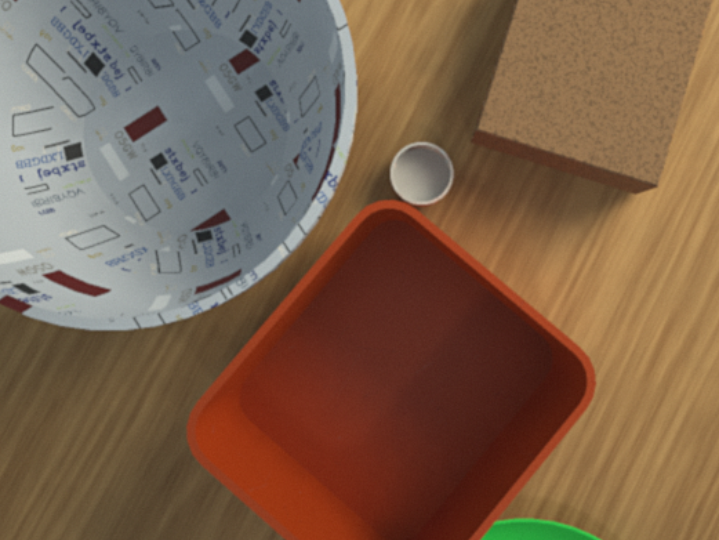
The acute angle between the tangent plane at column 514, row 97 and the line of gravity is 90 degrees.
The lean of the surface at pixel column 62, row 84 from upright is 40 degrees.
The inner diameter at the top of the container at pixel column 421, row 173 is 0.029 m.
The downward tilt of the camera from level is 85 degrees.
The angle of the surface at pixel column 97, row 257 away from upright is 32 degrees.
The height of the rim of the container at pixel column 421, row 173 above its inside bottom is 0.010 m.
